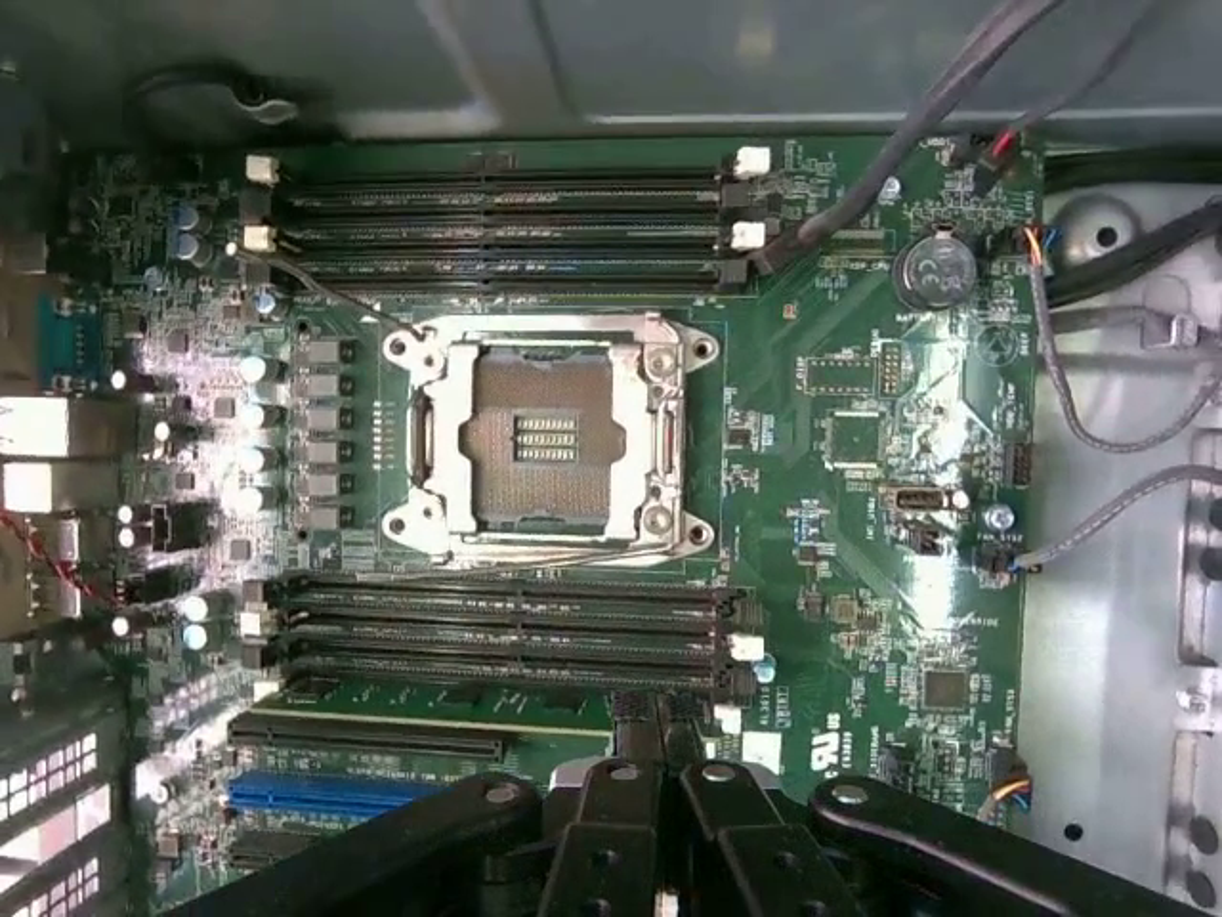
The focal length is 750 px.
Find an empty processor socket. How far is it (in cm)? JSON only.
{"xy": [545, 436], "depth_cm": 23.0}
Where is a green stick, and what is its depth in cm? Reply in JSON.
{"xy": [430, 703], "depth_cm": 23.8}
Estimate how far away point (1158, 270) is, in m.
0.226
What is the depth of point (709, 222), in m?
0.219
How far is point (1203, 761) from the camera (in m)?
0.229
